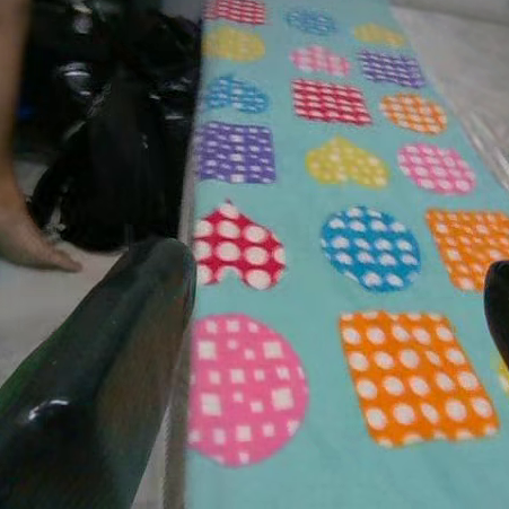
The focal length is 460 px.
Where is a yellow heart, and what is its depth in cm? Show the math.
Location: (338, 163)
Edge pixels: (306, 157), (386, 165)
Apparent size = √((386 − 306)² + (165 − 157)²) = 80 px
Real size ≈ 12.5 cm
Depth = focal length × real size / apparent size = 460 × 12.5 / 80 = 71.9 cm
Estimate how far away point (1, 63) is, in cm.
79.0
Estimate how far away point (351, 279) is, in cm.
53.1
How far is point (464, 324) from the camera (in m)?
0.516
